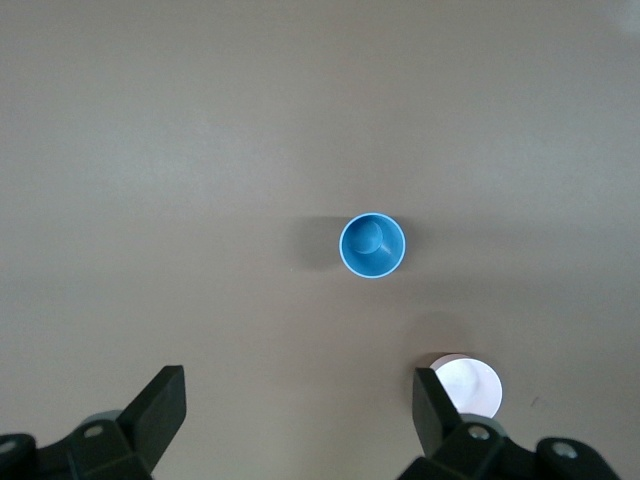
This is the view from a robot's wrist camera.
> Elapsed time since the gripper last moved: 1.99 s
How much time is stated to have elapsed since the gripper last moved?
The stated elapsed time is 1.99 s.
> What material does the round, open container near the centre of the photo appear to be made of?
Smooth plastic, apparently
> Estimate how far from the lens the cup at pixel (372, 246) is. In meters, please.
0.591
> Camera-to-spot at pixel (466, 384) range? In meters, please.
0.611
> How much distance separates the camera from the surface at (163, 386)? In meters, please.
0.133
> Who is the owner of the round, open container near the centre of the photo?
The owner of the container cannot be determined from the photo.
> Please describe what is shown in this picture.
A small blue cup stands on a plain greyish-beige surface, with a white round object to its lower right and two black gripper fingers at the bottom edge.
